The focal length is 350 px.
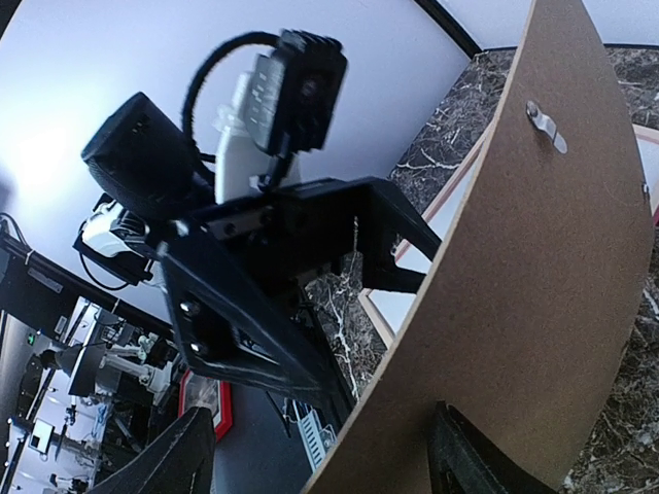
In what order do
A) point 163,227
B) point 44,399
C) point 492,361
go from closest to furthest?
point 492,361
point 163,227
point 44,399

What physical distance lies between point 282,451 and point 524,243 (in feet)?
1.999

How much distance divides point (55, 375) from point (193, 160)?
3.650 m

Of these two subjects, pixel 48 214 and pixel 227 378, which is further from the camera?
pixel 48 214

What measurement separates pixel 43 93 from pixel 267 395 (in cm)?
81.2

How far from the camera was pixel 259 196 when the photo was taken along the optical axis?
17.7 centimetres

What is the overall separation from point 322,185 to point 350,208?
0.021m

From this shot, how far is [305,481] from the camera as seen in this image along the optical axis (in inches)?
18.94

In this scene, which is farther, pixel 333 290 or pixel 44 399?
pixel 44 399

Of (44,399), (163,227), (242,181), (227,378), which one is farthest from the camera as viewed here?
(44,399)

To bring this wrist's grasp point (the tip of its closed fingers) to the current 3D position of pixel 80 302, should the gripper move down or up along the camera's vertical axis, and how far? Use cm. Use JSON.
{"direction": "down", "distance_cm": 9.4}

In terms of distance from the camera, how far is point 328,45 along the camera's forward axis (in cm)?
12.6

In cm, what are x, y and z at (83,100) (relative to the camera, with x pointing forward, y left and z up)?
(57.5, 49.0, 30.6)

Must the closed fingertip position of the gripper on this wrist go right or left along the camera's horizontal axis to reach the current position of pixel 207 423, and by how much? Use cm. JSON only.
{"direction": "left", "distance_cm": 3.3}

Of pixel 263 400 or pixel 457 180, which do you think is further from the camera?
pixel 263 400

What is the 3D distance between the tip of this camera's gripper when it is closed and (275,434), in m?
0.608

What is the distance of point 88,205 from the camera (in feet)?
2.144

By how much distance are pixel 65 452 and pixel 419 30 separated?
3.689 m

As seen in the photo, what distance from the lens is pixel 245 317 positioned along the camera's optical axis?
0.116 metres

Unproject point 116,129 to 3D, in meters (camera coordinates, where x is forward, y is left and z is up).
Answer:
(0.166, 0.113, 0.066)

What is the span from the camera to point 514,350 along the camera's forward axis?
10.7cm

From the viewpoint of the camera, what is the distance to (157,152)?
0.185m

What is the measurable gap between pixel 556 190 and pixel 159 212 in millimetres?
212

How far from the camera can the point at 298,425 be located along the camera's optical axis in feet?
1.872

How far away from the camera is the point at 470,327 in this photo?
0.093 metres

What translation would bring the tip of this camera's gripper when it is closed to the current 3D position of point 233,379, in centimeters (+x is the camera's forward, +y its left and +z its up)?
(4.5, 3.7, -0.3)

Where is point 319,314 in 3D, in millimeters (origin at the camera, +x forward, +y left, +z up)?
(708, 1, -135)
